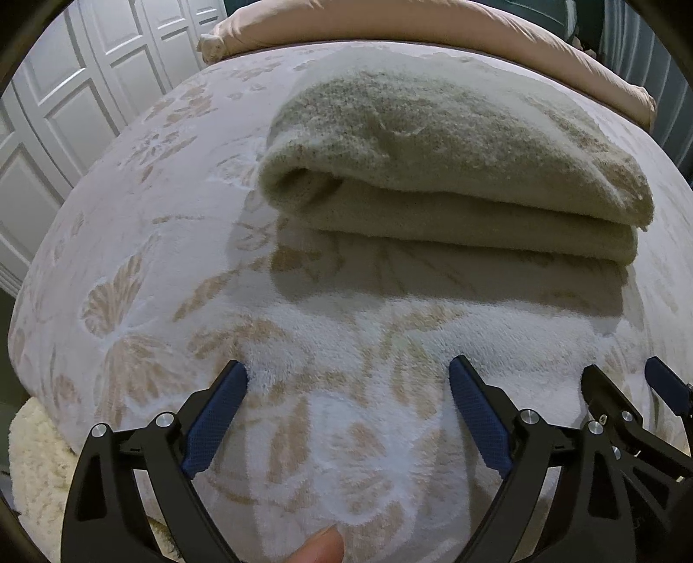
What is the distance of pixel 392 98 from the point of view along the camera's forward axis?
9.1 centimetres

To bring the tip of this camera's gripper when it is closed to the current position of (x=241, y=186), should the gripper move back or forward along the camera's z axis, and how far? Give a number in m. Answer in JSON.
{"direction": "forward", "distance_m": 0.030}

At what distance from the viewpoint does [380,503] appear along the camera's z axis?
0.249 ft

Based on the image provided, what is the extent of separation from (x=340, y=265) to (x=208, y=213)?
0.10 meters

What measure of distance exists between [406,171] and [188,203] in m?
0.15

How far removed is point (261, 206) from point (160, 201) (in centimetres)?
10.0

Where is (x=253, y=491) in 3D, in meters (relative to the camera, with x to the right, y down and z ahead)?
(-0.038, 0.080, 0.078)

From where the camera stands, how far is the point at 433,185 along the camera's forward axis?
0.10m

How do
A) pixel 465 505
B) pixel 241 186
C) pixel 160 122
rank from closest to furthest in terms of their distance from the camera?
pixel 465 505 → pixel 241 186 → pixel 160 122

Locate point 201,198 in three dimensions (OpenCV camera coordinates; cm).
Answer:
(-10.3, -6.4, 15.8)

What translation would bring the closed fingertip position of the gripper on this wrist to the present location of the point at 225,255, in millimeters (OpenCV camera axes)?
(-66, -53, 1)

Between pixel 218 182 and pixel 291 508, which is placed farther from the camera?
pixel 218 182

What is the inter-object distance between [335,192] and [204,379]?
0.10 meters

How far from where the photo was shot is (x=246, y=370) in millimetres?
101

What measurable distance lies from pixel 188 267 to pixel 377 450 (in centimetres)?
13.1

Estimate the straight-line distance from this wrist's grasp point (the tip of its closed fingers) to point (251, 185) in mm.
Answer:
126

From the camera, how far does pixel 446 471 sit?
0.08m

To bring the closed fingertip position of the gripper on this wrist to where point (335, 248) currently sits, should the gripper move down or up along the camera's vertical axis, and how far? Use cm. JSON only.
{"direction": "up", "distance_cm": 5.5}

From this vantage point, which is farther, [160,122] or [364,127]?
[160,122]

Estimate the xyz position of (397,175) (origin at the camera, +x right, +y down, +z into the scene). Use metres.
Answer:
(0.020, -0.047, 0.101)

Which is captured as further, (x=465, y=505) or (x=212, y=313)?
(x=212, y=313)

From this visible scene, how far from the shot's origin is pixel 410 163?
0.321ft

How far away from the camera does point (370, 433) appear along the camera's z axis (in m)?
0.09

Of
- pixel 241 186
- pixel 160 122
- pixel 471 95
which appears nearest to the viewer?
pixel 471 95

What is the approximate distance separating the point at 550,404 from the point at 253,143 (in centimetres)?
26.5

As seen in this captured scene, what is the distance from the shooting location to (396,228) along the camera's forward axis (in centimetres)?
12.0

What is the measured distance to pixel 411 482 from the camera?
79mm
